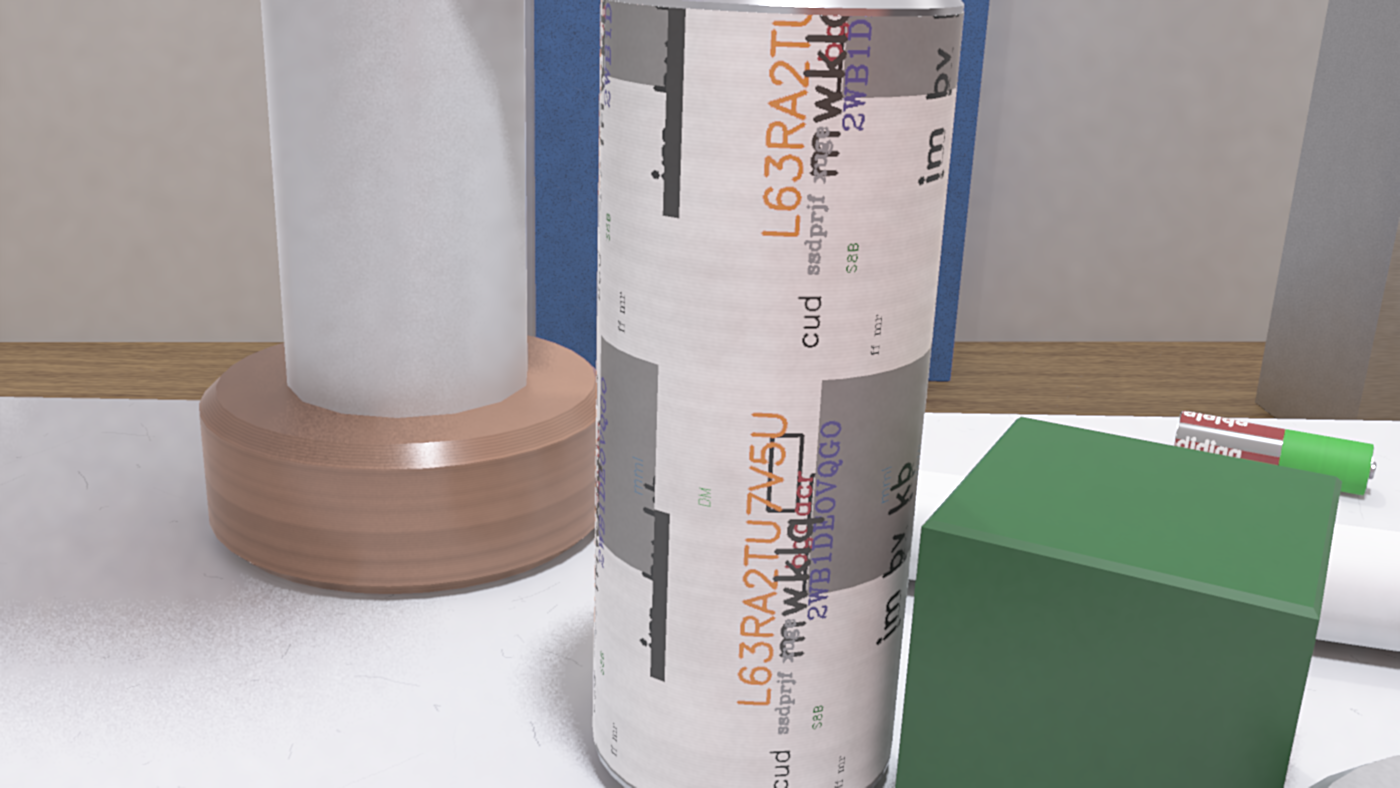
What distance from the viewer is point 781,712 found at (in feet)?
0.677

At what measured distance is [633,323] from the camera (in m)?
0.195

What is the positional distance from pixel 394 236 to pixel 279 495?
0.197ft

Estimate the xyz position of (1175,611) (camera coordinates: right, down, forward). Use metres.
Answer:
(0.067, 0.031, 0.187)

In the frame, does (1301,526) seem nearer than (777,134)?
No

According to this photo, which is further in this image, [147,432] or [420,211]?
[147,432]

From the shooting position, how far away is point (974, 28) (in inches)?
87.39

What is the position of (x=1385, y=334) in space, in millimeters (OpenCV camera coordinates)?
(1028, -89, 2000)

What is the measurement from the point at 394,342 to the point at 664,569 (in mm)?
111

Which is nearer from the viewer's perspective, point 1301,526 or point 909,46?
point 909,46

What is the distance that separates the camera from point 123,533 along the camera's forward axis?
0.313 metres

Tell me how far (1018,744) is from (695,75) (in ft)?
0.366

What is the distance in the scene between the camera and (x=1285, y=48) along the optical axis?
2555mm

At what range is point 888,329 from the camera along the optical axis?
0.629 feet

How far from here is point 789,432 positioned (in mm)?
191

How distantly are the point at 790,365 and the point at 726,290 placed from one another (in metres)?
0.014

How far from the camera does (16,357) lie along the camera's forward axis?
237.0 cm
